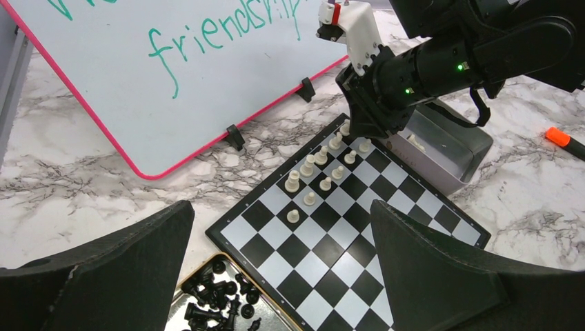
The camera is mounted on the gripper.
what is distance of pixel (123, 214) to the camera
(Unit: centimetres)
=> ~37.8 cm
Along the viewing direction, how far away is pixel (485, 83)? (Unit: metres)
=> ~0.259 m
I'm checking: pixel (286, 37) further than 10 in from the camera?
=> yes
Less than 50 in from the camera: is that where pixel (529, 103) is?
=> yes
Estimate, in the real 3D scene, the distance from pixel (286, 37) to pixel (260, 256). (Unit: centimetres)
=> ~31.4 cm
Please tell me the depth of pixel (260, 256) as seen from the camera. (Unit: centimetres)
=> ~36.4 cm
